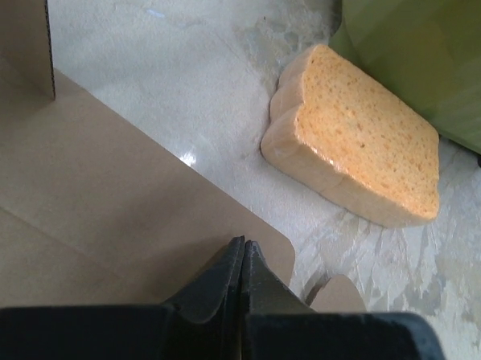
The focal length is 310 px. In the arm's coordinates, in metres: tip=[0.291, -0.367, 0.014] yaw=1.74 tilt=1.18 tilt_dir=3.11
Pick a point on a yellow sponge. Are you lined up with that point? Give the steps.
Yellow sponge: pixel (362, 153)
Going straight down, the gripper lands at: (240, 248)
Error right in the picture ≈ 0.056 m
Error up in the picture ≈ 0.050 m
Picture right, in the arm's axes = (cos(yaw), sin(yaw)) = (cos(1.74), sin(1.74)) = (-0.168, 0.986)
Picture up, in the arm's axes = (-sin(yaw), cos(yaw)) = (-0.986, -0.168)
Move = error right * picture right + error up * picture up = 0.056 * (-0.168, 0.986) + 0.050 * (-0.986, -0.168) = (-0.059, 0.047) m
Target = tip + move = (0.291, -0.367) + (-0.059, 0.047) = (0.232, -0.320) m
Length of the move = sqrt((-0.059)^2 + 0.047^2) = 0.075 m
Lined up (within 0.02 m)? 0.075 >= 0.02, so no
